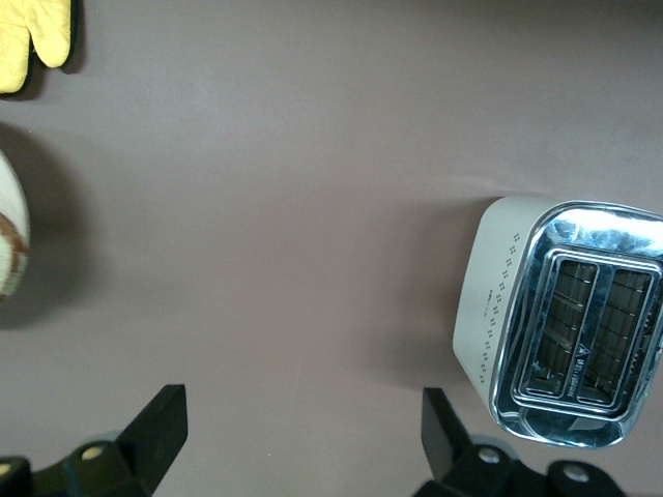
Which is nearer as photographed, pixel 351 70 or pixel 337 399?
pixel 351 70

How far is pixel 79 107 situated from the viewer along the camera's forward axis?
1.793ft

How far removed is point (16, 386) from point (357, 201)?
1.957ft

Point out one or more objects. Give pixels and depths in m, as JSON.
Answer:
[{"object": "toaster", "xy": [497, 300], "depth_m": 0.425}]

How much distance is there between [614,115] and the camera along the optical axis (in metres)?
0.522

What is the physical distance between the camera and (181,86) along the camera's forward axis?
21.14 inches

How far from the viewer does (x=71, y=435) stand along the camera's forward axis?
62.3 cm

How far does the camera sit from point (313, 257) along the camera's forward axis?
56.5cm

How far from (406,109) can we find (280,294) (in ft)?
1.011

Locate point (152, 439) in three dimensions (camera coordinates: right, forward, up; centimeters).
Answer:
(-5.5, 12.1, -5.8)

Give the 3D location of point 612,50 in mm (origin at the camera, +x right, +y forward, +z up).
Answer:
(358, 510, 257)

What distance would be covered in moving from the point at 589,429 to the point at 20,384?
0.776 meters

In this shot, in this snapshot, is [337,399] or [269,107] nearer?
[269,107]

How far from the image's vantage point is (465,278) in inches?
21.62

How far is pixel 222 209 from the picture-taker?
0.560m

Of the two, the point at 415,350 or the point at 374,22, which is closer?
the point at 374,22

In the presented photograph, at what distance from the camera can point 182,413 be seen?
150mm

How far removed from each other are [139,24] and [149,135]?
0.472ft
